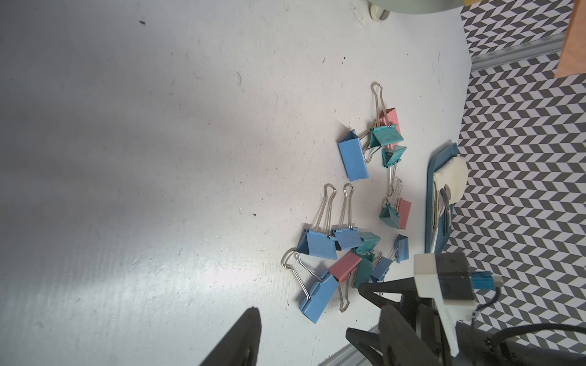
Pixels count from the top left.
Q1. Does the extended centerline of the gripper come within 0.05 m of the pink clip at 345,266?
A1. no

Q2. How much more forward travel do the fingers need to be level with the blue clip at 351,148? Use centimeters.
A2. around 17.8 cm

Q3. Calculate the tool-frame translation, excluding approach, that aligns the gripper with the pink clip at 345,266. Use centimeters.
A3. 4.8 cm right / 11.7 cm down

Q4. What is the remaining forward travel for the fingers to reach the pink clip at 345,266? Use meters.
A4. around 0.145 m

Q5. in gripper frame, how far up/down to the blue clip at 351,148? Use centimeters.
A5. 2.5 cm up

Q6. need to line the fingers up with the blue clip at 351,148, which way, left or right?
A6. right

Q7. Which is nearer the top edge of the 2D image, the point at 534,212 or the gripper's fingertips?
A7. the point at 534,212

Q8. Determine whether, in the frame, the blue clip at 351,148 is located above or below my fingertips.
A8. above

